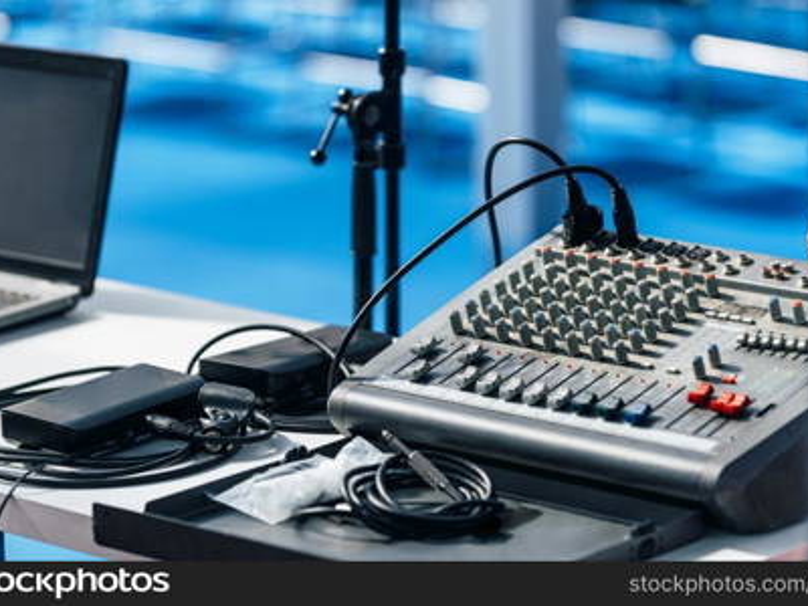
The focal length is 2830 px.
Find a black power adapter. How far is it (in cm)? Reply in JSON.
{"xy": [99, 409], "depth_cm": 213.8}
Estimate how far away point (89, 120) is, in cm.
257.6
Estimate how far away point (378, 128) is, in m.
2.590
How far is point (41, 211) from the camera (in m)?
2.621
